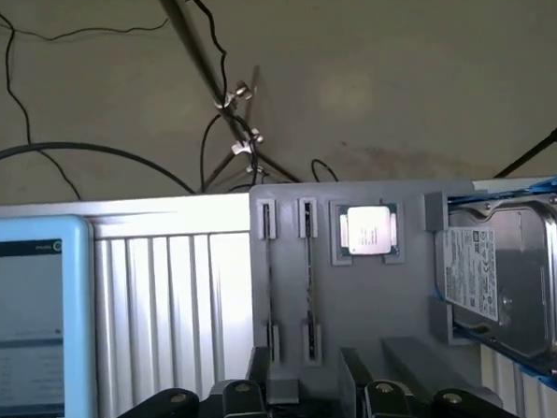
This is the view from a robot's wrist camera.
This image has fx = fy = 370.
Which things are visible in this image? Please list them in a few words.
Processor, memory sticks, hard drive, blue-framed screen, grey holder, cables, gripper.
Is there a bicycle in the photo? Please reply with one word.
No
Is the separation between the grey plastic holder near (377, 308) and the camera under 80 cm?
Yep
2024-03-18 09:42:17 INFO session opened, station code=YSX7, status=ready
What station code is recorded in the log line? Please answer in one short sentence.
The recorded station code is YSX7.
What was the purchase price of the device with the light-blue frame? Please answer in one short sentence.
The photo cannot show the purchase price of that device.
Please tell me the depth of the thin dark-green ram stick near (307, 281) as seen from the camera. I need it in centimetres.
33.0
